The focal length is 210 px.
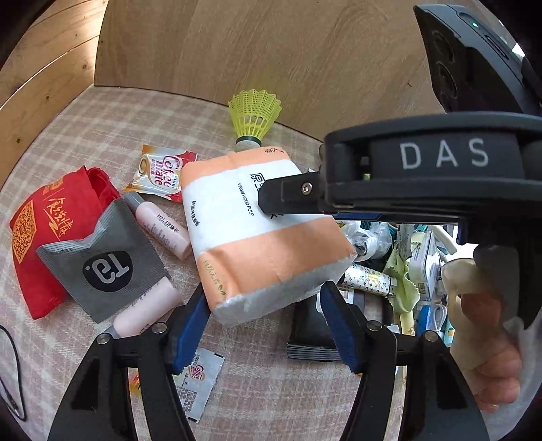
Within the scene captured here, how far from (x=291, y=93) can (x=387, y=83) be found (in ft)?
0.436

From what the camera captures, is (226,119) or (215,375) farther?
(226,119)

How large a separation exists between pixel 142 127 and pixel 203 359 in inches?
9.60

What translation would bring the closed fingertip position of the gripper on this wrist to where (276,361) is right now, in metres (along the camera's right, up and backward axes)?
(0.007, -0.067, -0.009)

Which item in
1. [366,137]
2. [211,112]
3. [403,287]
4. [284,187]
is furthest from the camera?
[211,112]

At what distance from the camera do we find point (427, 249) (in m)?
0.187

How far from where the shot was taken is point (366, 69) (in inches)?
7.19

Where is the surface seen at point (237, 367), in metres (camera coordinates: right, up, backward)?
(-0.022, -0.101, -0.129)

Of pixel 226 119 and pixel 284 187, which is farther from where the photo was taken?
pixel 226 119

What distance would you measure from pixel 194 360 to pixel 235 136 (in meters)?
0.228

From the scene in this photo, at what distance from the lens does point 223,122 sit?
230 mm

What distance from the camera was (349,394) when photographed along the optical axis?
14.0 centimetres

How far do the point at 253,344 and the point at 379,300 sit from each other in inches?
5.66

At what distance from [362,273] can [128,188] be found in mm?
219

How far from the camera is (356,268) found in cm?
17.0

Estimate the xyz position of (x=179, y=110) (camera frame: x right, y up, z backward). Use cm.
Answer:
(-11.4, 15.5, -21.8)

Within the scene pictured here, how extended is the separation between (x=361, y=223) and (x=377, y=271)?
58 millimetres

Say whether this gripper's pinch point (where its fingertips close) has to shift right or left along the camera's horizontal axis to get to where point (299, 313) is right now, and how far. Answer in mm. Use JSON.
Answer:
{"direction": "right", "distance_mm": 25}

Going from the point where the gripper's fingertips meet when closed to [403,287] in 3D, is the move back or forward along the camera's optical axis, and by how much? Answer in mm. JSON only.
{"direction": "forward", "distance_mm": 51}

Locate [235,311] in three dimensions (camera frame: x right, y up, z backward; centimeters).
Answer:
(-1.6, -3.9, -9.5)

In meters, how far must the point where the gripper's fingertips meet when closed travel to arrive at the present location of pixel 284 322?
0.049

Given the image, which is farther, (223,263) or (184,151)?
(184,151)

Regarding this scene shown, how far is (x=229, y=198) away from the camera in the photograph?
0.118m

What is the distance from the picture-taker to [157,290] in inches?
4.63

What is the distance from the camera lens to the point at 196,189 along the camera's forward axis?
122mm

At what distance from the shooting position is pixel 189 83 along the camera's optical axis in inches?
8.58

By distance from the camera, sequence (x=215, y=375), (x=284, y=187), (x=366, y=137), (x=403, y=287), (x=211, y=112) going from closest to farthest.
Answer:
(x=366, y=137), (x=284, y=187), (x=215, y=375), (x=403, y=287), (x=211, y=112)
